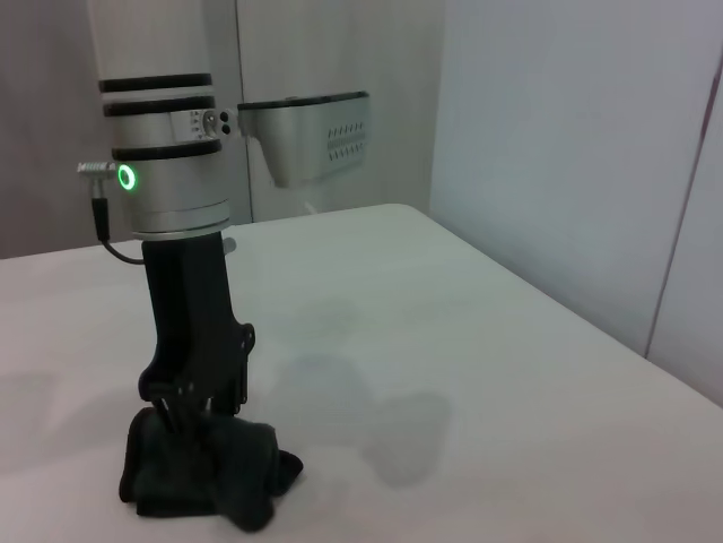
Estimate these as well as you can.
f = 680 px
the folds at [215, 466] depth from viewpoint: 406 mm
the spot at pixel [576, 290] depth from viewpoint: 680 mm
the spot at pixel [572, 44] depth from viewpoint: 628 mm
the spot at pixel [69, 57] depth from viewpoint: 1738 mm
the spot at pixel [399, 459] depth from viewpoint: 455 mm
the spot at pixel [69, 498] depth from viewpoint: 419 mm
